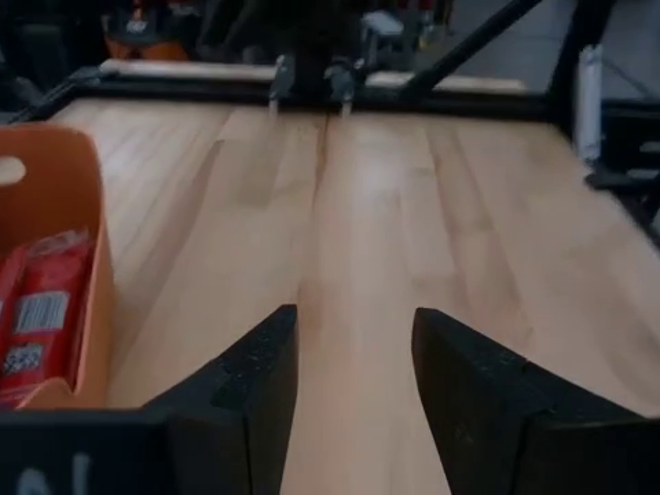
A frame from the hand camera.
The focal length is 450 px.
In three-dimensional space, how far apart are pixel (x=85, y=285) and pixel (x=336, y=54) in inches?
20.2 inches
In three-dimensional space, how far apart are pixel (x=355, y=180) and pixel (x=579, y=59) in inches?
15.1 inches
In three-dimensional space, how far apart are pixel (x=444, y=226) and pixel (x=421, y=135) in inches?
8.9 inches
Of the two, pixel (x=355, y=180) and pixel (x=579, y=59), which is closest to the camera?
pixel (x=355, y=180)
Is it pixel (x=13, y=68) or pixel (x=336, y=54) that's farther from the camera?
pixel (x=13, y=68)
